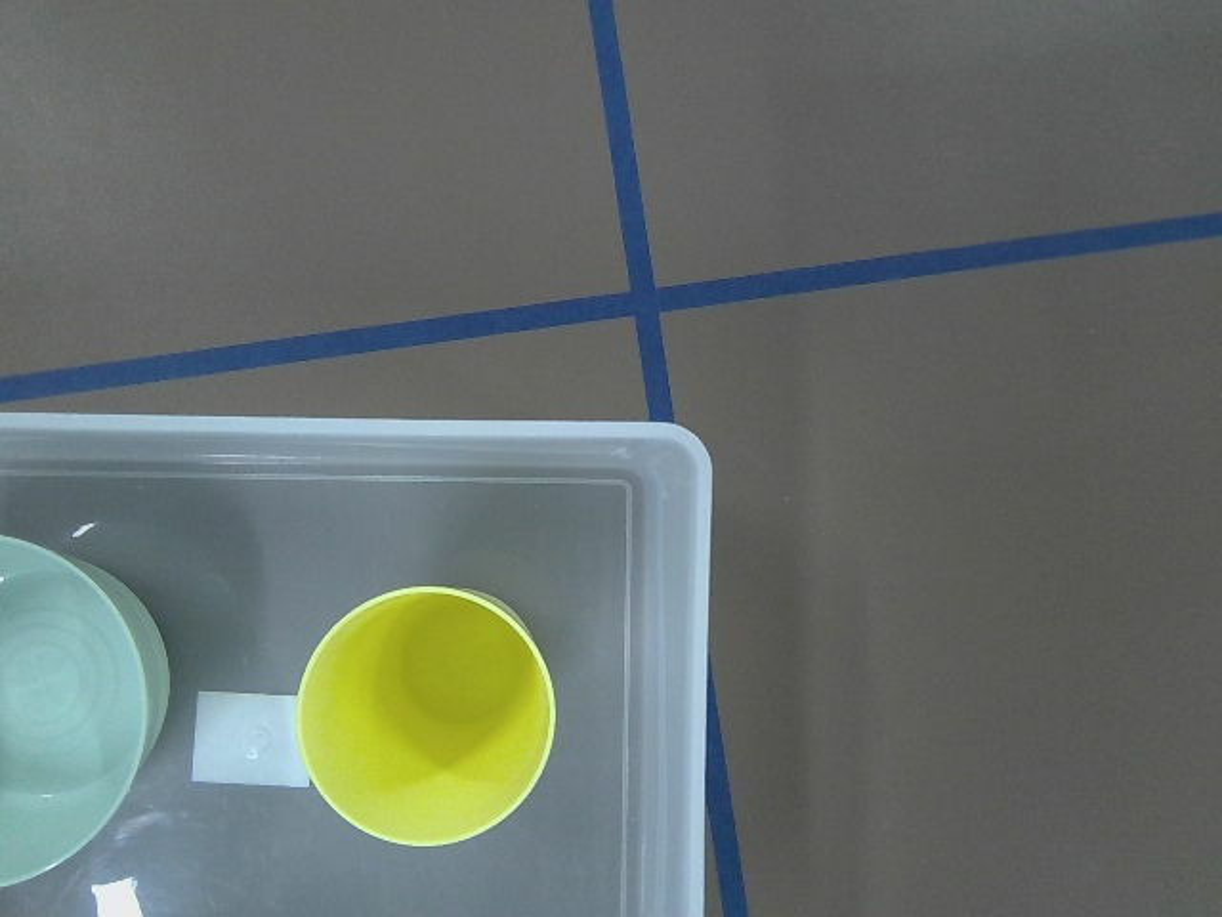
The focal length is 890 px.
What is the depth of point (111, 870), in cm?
34.0
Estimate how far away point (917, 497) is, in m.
0.358
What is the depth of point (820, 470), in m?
0.357
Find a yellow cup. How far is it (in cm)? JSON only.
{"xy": [426, 698], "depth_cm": 34.0}
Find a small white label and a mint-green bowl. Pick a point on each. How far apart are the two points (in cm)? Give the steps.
Small white label: at (243, 730), depth ≈ 34.4 cm
Mint-green bowl: at (83, 650), depth ≈ 34.0 cm
Difference in the image plane ≈ 6.8 cm
Depth difference = 34.4 − 34.0 = 0.4 cm
Straight-line distance = √(difference in the image plane² + depth difference²) = √(6.8² + 0.4²) = 6.8 cm
